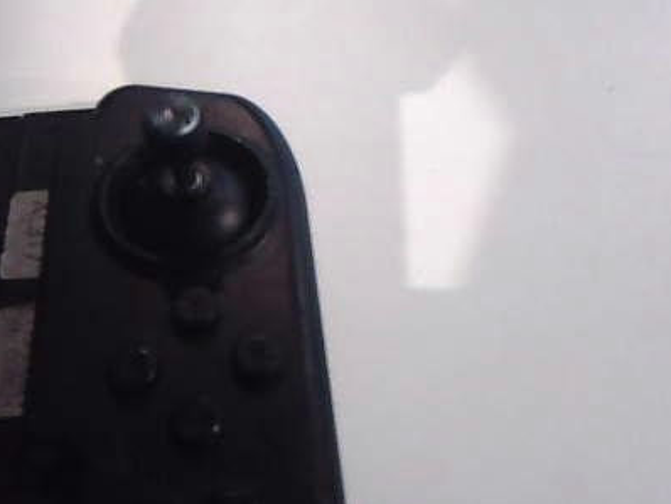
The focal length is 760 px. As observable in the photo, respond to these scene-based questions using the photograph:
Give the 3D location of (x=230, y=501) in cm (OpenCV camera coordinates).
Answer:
(-1.3, 3.1, 9.7)

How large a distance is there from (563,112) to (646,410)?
70mm

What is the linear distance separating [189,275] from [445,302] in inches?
2.49

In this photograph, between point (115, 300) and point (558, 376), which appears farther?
point (558, 376)

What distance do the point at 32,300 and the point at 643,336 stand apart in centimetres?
11.6

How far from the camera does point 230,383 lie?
10.6 centimetres

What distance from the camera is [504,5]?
197 millimetres

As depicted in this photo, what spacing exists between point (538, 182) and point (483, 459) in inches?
2.46

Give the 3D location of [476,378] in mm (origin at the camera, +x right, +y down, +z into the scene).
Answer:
(27, 24, 152)

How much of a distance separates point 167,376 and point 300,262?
0.026 m

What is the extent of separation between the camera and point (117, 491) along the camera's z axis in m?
0.099

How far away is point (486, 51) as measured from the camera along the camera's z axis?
0.190 metres

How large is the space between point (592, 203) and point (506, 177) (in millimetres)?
19

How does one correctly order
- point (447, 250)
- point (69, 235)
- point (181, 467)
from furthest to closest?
point (447, 250) → point (69, 235) → point (181, 467)

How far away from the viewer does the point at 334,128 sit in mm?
178

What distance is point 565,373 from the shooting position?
15.4 centimetres

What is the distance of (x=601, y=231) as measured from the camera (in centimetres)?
16.8

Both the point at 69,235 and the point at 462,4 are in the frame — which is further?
the point at 462,4

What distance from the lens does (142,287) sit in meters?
0.114

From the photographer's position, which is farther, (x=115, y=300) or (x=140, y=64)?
(x=140, y=64)

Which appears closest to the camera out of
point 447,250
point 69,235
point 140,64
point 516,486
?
point 69,235

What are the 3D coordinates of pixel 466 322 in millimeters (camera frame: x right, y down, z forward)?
(26, 14, 157)

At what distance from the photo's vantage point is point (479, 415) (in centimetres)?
14.9
